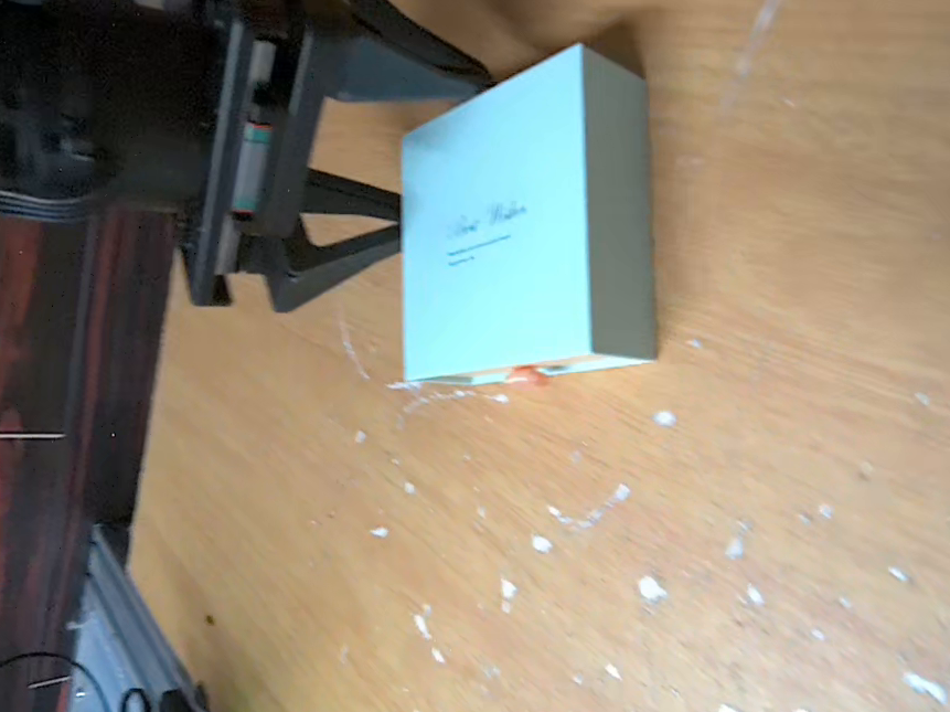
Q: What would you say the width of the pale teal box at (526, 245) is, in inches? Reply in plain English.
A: Looks like 3.6 inches.
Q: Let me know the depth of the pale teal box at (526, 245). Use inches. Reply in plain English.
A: The camera is 9.4 inches from the pale teal box at (526, 245).
